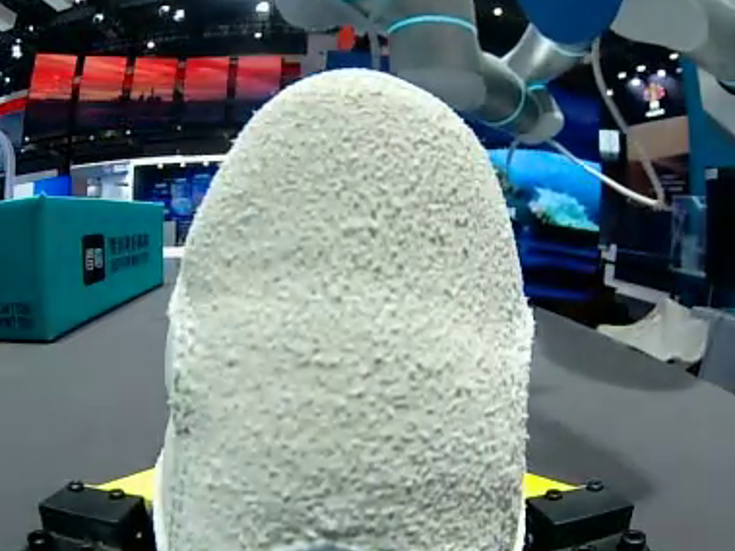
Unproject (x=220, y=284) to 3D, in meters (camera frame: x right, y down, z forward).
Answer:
(-0.022, 0.001, 0.059)

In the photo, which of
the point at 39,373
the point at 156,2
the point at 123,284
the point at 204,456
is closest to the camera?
the point at 204,456

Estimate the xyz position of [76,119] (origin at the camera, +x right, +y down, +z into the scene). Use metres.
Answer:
(-4.020, -2.335, 4.414)

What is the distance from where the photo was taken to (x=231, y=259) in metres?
0.060

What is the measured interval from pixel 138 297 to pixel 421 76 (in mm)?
470

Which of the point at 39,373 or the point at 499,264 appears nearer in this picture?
the point at 499,264

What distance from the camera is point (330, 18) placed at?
398 millimetres

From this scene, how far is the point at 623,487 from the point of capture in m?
0.145

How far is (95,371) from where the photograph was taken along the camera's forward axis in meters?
0.255

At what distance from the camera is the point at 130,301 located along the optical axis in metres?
0.503

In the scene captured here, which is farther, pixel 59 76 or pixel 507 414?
pixel 59 76

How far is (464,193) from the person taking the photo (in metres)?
0.066

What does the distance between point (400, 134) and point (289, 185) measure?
0.79 inches

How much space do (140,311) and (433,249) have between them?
0.481 meters

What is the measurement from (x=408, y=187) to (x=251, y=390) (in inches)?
1.53

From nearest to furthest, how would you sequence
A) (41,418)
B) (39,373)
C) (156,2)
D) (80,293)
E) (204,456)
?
(204,456) < (41,418) < (39,373) < (80,293) < (156,2)

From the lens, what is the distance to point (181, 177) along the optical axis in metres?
4.920

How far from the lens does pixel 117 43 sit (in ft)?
14.528

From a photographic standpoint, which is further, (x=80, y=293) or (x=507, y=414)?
(x=80, y=293)

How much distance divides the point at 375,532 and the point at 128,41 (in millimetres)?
6587

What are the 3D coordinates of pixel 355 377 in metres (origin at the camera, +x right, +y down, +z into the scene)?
(-0.002, 0.014, 0.055)

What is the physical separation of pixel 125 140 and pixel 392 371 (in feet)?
19.672

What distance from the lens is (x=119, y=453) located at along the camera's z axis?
0.158 m
